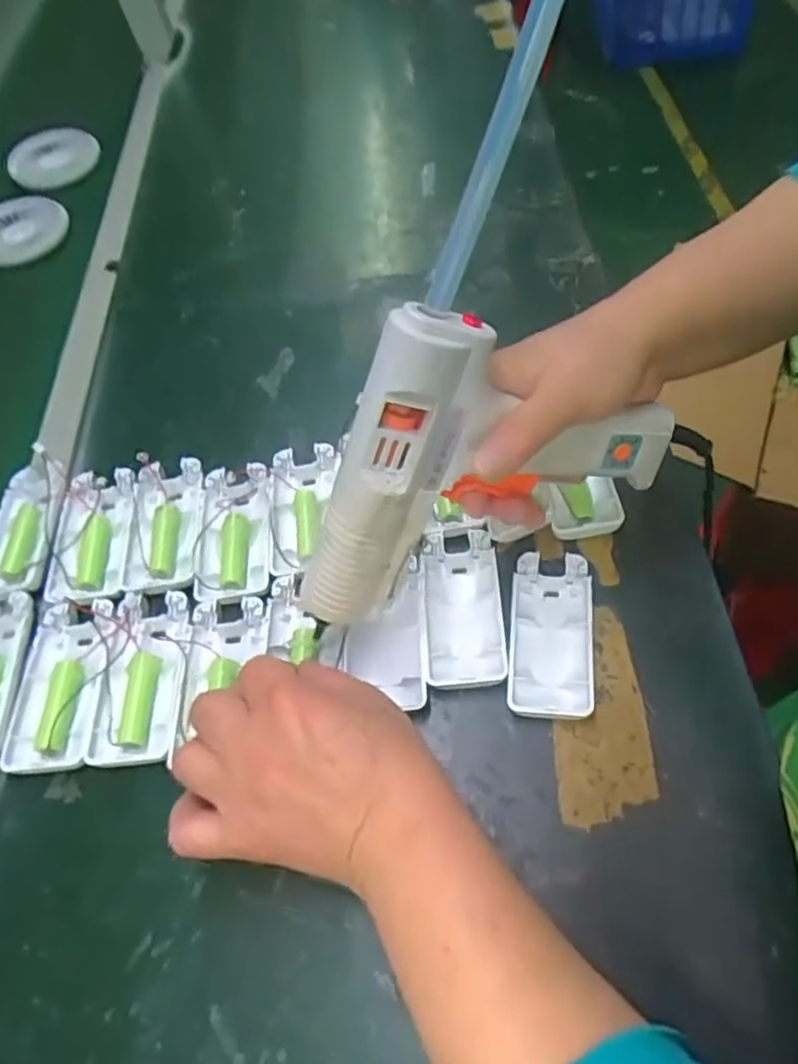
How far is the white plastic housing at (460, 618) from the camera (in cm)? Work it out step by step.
Edge pixels: (460, 528), (467, 688)
Physical size: about 9.4 cm
Apparent size = sqrt((467 - 460)^2 + (688 - 528)^2) = 160 px
Focal length: about 700 px
Distance from the camera = focal length * physical size / apparent size = 700 * 9.4 / 160 = 41.1 cm
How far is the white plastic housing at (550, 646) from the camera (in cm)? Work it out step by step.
Edge pixels: (568, 552), (567, 719)
Physical size: about 9.6 cm
Apparent size = sqrt((568 - 567)^2 + (719 - 552)^2) = 167 px
Distance from the camera = focal length * physical size / apparent size = 700 * 9.6 / 167 = 40.2 cm
